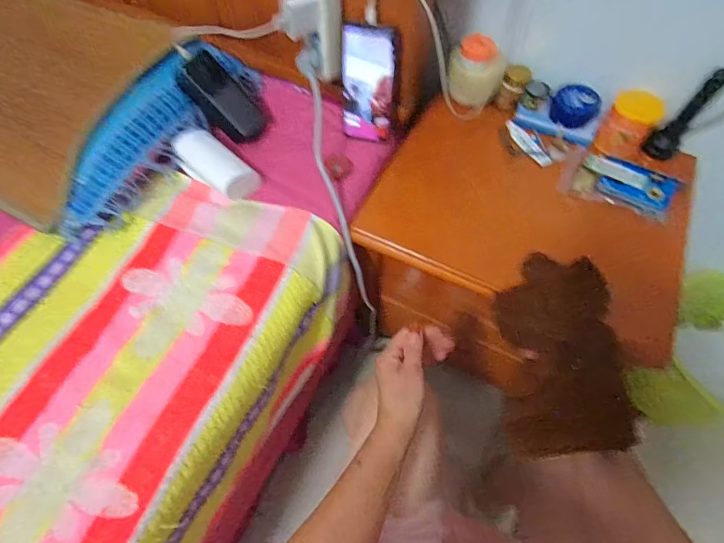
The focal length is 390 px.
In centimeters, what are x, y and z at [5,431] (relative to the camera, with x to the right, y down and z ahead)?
(-39.3, 17.7, 43.2)

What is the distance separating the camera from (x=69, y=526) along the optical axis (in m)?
0.391

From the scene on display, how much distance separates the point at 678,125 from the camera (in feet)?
1.901

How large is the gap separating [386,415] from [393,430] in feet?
0.052

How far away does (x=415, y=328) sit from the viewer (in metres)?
0.409

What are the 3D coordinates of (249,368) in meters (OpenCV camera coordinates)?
(-0.139, 0.119, 0.482)

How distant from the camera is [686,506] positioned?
771 mm

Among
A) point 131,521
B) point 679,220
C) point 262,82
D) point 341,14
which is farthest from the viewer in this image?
point 262,82

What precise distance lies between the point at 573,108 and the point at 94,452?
2.645ft

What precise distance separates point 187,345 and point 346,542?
0.285 metres

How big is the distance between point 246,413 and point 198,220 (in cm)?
27.2

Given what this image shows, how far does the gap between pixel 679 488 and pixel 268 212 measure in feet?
3.126

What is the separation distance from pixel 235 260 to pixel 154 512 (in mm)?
295

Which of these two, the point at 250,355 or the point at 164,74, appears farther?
the point at 164,74

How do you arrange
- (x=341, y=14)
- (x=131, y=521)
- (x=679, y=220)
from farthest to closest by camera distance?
(x=679, y=220) → (x=341, y=14) → (x=131, y=521)

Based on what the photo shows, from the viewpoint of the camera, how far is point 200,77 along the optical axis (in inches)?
23.67

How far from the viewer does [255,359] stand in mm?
487

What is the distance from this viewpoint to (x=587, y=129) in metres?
0.631

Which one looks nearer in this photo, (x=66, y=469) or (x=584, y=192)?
(x=66, y=469)

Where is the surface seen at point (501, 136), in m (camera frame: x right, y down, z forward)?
(0.234, -0.227, 0.657)

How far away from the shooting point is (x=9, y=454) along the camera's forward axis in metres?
0.423

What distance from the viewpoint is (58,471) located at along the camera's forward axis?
418 mm

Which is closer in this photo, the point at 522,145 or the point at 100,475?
the point at 100,475
